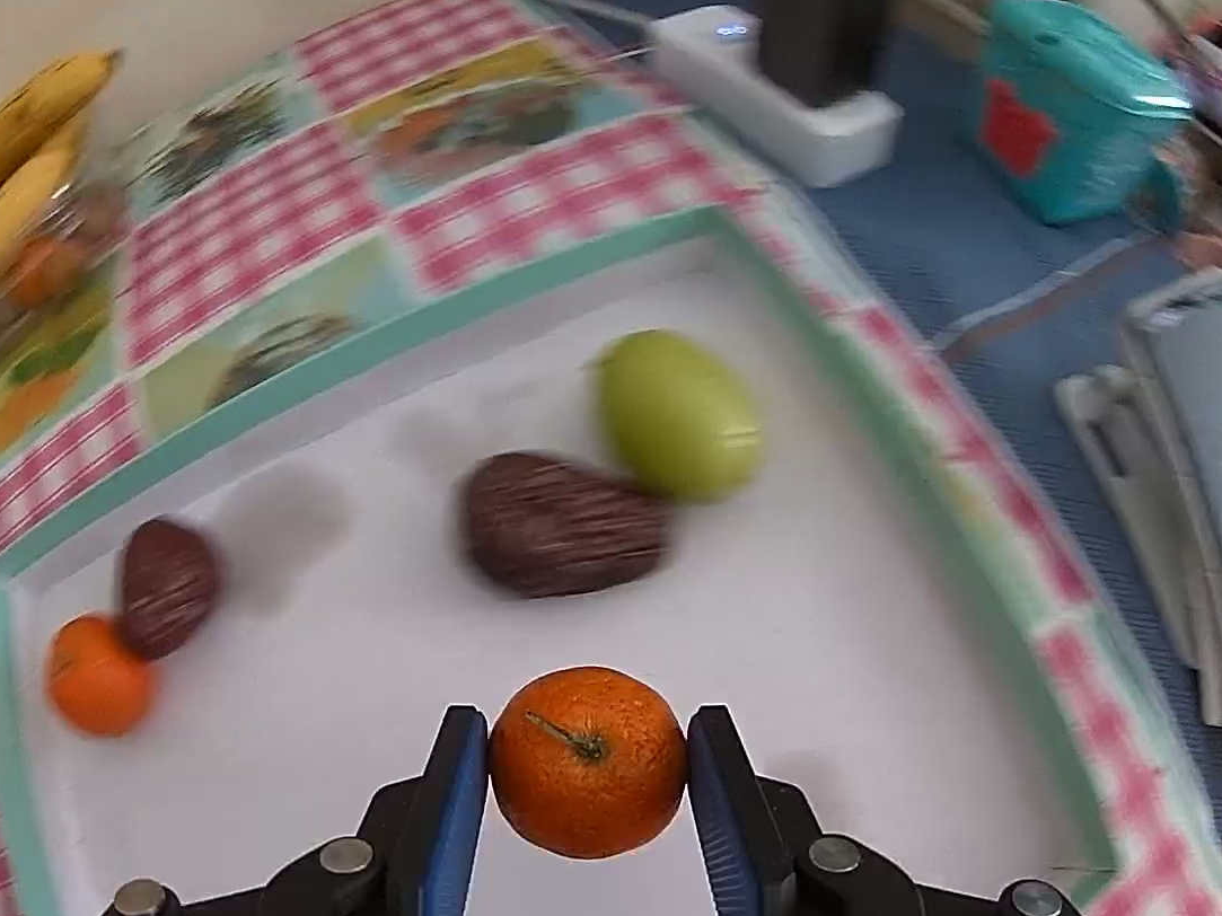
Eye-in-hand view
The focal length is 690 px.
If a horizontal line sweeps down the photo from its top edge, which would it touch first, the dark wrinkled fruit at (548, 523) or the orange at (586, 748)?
the dark wrinkled fruit
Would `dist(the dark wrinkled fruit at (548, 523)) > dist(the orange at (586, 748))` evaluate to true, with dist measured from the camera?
yes
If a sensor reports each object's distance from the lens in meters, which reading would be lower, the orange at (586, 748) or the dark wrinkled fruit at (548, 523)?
the orange
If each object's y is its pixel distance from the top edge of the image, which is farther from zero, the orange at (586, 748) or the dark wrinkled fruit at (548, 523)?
the orange
